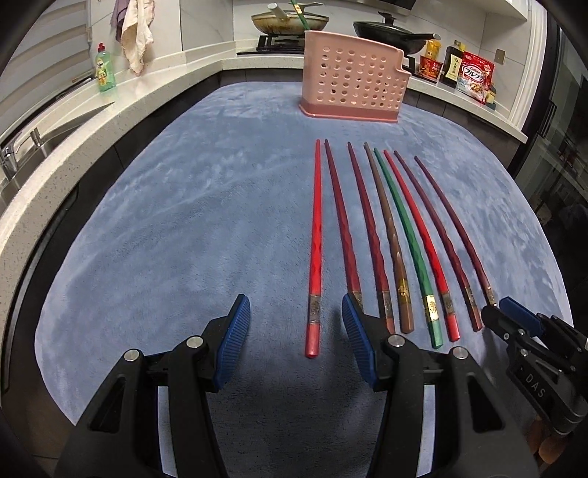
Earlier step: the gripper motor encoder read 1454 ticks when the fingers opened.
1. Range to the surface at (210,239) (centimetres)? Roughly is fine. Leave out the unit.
17
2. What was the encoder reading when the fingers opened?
1454 ticks
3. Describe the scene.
A row of chopsticks, mostly red and brown with one green, lies on a blue-grey surface in a kitchen. A pink perforated basket stands behind them, with pans, bottles and packets on the counter at the back. Black grippers with blue finger pads reach in from the bottom and right.
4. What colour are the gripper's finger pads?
The gripper's finger pads are dark blue.
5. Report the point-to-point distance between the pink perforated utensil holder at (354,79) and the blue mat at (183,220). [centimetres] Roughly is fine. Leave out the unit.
31
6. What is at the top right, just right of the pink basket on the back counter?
It is a black pan with a lid.
